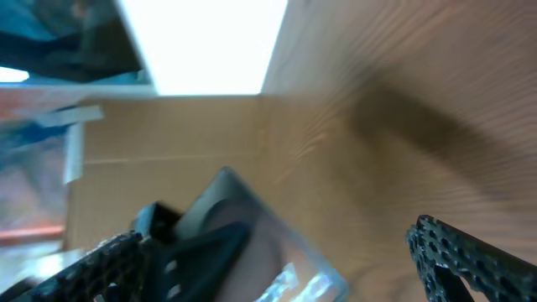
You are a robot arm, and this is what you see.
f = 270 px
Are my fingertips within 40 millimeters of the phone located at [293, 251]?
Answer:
No.
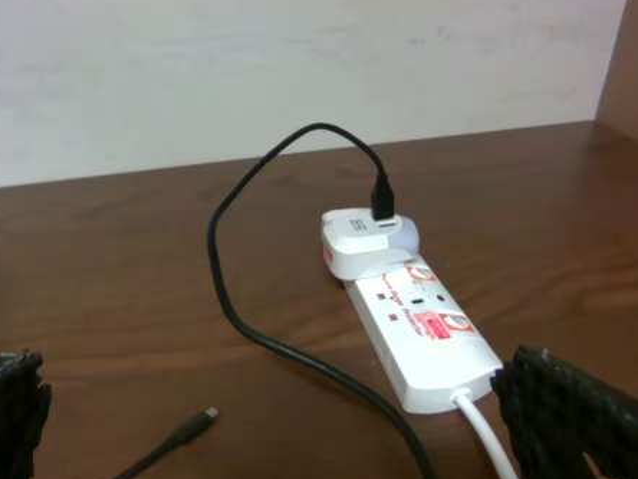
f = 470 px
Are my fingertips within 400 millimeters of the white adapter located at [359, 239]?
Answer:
Yes.
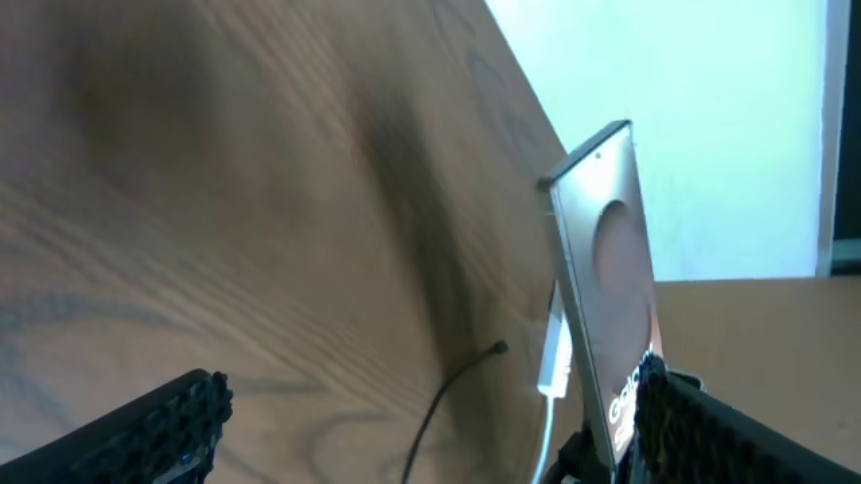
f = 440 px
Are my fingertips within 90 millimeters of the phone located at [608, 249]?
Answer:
No.
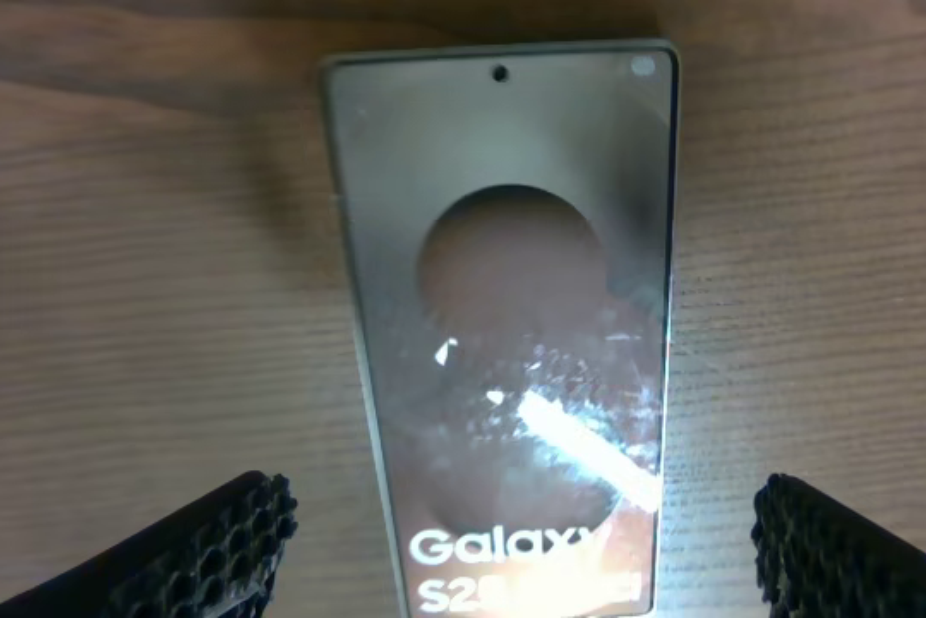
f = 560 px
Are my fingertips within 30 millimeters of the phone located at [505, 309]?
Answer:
No.
